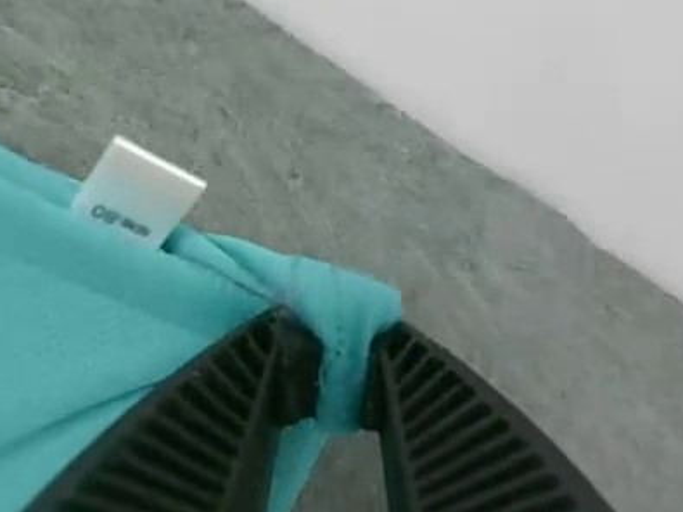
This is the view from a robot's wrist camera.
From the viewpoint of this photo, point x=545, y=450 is 9 centimeters away.
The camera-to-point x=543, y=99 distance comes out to 31 centimeters.
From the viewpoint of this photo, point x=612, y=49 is 29 centimeters away.
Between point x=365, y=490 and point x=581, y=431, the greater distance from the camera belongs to point x=581, y=431.
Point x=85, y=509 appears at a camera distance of 9 centimeters.
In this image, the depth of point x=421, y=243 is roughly 30 centimeters.
